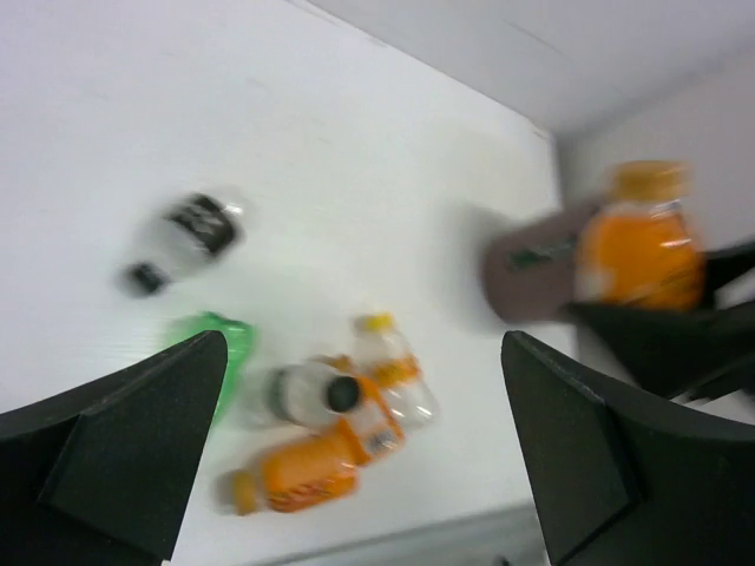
**Question:** Suppose the fingers open to 10 millimeters. Is the black cap @ [342, 392] too wide to slip between them? Yes or no?
**Answer:** Yes

**Question:** Centring the green bottle horizontally in the frame: does it need to travel right or left?
**Answer:** right

